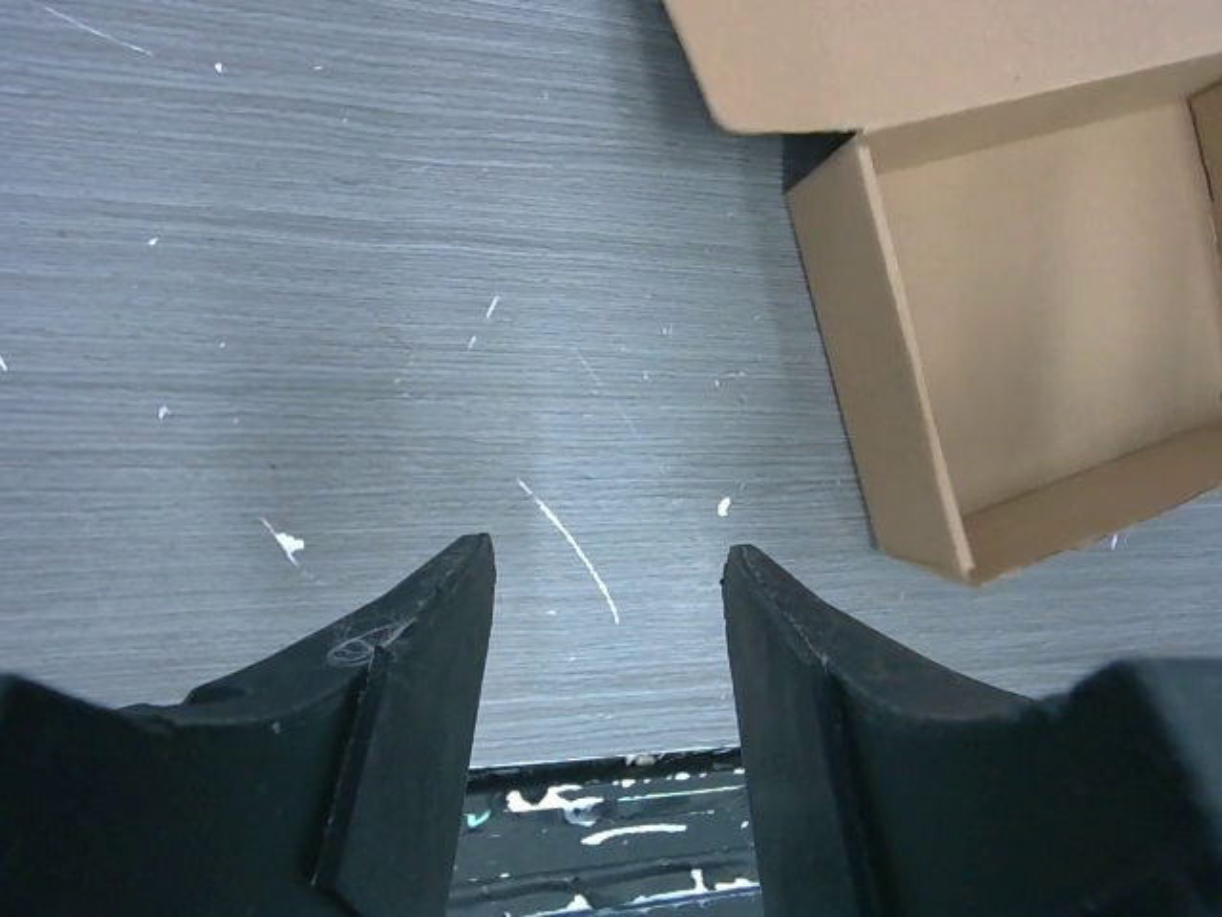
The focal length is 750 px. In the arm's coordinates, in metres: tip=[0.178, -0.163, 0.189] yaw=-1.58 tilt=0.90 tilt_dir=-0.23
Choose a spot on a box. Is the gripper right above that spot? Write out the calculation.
Box: at (1007, 234)
Spot straight below the gripper: (490, 493)
Offset right in the picture ~ 0.261 m
Offset up in the picture ~ 0.134 m
Picture right, in the arm's axes = (cos(yaw), sin(yaw)) = (cos(-1.58), sin(-1.58)) = (-0.009, -1.000)
Picture up, in the arm's axes = (-sin(yaw), cos(yaw)) = (1.000, -0.009)
Move = offset right * picture right + offset up * picture up = 0.261 * (-0.009, -1.000) + 0.134 * (1.000, -0.009) = (0.132, -0.262) m
Goal = tip + move = (0.178, -0.163) + (0.132, -0.262) = (0.310, -0.425) m
Length of the move = sqrt(0.132**2 + (-0.262)**2) = 0.293 m
Lined up (within 0.02 m)? 0.293 >= 0.02, so no
